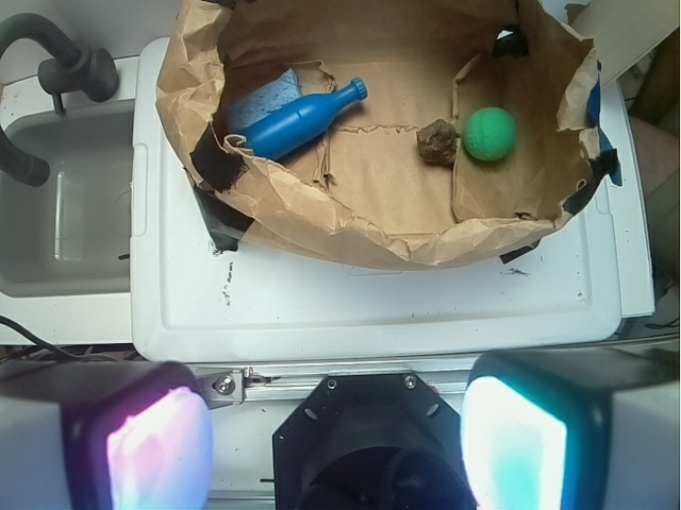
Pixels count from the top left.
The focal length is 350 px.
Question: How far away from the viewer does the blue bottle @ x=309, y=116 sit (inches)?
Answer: 10.7 inches

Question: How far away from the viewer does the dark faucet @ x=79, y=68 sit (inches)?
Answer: 11.3 inches

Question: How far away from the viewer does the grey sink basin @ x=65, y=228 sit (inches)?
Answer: 14.8 inches

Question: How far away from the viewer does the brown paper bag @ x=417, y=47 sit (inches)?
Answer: 11.7 inches

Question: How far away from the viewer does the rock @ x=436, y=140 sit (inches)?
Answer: 10.3 inches

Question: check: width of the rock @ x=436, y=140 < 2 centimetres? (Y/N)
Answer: N

